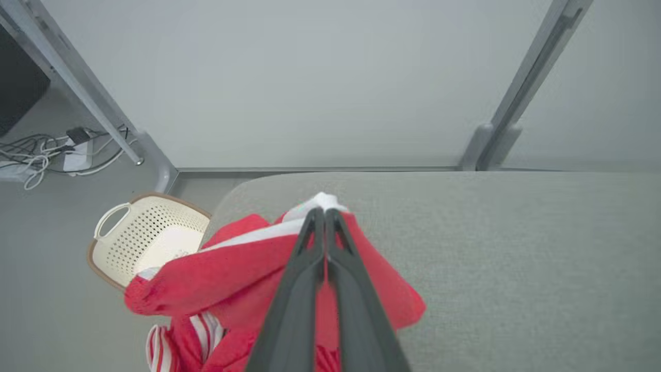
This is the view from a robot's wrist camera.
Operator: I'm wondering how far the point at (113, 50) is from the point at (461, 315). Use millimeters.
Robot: 763 millimeters
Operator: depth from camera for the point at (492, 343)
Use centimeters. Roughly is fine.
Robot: 24 centimeters
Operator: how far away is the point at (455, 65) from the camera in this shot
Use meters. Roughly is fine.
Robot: 0.53 meters
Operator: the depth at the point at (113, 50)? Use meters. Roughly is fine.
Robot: 0.50 meters
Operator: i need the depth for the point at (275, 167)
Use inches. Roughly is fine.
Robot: 31 inches
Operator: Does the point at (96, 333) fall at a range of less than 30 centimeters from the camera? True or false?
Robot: false
